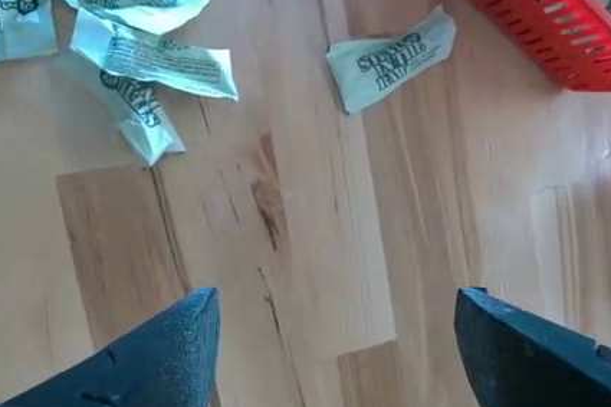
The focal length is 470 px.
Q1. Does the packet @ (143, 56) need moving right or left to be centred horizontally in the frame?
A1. right

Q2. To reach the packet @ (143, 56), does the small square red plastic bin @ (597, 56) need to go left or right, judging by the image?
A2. left

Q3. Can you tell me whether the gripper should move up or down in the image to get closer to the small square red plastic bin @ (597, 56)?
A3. up

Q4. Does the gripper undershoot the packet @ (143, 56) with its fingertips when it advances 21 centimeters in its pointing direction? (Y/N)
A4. N.

